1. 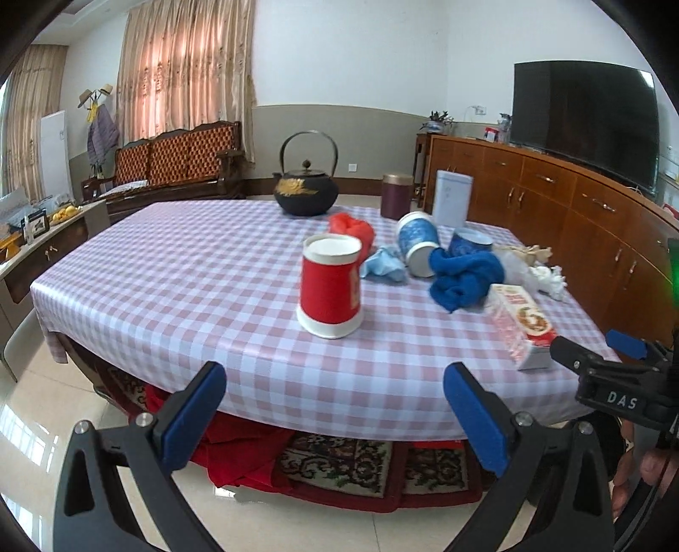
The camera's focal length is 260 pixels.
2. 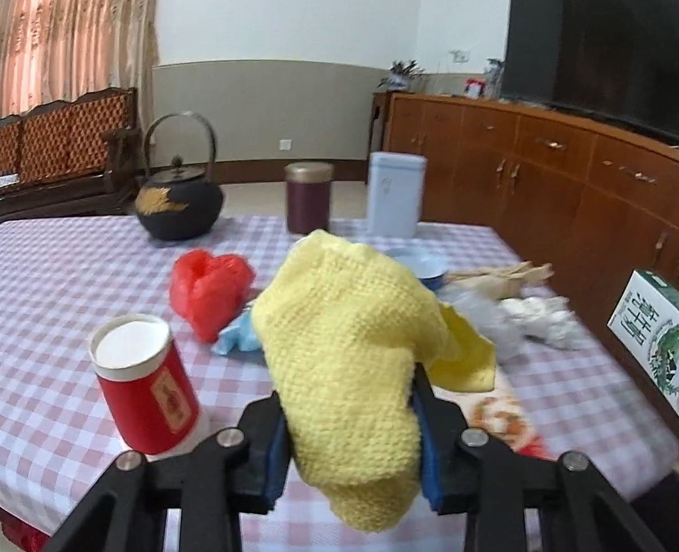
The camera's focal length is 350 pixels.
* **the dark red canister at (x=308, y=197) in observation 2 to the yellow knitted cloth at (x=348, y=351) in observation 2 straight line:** 16.9 in.
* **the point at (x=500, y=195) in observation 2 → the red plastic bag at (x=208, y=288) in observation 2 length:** 53.3 in.
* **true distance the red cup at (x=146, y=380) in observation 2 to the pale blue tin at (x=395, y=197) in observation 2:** 17.3 in.
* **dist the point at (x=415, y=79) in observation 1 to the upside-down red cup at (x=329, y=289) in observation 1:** 118.6 in.
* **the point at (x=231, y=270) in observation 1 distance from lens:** 13.7 in.
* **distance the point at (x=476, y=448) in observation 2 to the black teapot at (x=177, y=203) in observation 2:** 18.9 in.
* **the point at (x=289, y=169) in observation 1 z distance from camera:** 98.1 in.
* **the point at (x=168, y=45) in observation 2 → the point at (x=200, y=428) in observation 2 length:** 109.1 in.
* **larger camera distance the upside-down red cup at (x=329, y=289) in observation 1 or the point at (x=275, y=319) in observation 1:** The point at (x=275, y=319) in observation 1.
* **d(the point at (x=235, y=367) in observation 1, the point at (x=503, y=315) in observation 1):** 11.1 in.
